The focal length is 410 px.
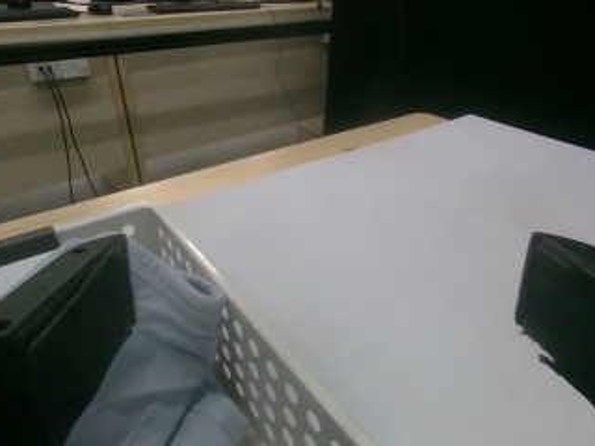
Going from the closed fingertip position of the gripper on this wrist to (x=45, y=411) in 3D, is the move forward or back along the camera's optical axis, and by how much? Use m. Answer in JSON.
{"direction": "back", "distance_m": 0.056}

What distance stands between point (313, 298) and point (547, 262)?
0.248 meters

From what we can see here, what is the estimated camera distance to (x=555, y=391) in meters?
0.257

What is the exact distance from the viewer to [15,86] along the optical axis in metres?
1.136

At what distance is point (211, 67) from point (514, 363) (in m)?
1.477

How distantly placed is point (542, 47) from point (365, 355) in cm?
98.9

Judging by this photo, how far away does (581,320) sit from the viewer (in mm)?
75

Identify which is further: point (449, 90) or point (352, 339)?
point (449, 90)

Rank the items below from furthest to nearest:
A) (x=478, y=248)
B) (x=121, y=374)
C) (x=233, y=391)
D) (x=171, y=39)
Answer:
(x=171, y=39) → (x=478, y=248) → (x=233, y=391) → (x=121, y=374)

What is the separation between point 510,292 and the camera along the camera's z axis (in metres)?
0.333

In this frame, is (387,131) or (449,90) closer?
(387,131)

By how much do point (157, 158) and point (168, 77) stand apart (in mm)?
312

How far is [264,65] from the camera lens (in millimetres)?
1642

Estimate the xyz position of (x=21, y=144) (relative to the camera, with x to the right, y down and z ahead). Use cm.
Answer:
(-85.3, -24.4, 120.7)

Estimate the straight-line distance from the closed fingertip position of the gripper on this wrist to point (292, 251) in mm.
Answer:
259

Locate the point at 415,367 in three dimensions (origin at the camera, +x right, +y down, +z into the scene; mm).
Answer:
(78, 95, 269)

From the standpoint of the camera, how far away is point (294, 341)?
28.5 centimetres

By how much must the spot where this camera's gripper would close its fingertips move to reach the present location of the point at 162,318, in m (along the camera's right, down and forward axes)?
(-0.073, 0.040, 0.085)

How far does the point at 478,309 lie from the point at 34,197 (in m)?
1.538

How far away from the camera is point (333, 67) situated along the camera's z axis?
1494 millimetres

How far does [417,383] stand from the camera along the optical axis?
0.848 feet

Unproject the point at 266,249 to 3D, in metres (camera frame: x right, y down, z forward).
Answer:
(-0.029, 0.025, 0.374)

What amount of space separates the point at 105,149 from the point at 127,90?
0.721 ft

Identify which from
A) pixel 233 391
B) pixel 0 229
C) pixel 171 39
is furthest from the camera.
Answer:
pixel 171 39

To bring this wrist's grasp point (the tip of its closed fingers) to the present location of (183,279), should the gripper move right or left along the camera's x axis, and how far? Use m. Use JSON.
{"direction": "left", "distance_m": 0.062}

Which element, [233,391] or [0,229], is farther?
[0,229]

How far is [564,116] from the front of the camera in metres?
0.945
